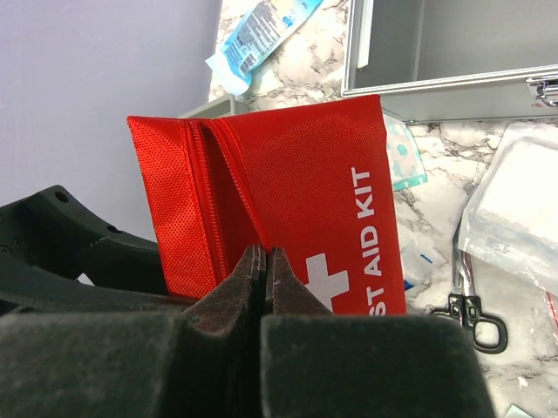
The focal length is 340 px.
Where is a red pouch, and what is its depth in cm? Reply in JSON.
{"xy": [293, 178], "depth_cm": 15.3}
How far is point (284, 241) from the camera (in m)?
0.149
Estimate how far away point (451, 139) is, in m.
0.307
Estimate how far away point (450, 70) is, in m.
0.302
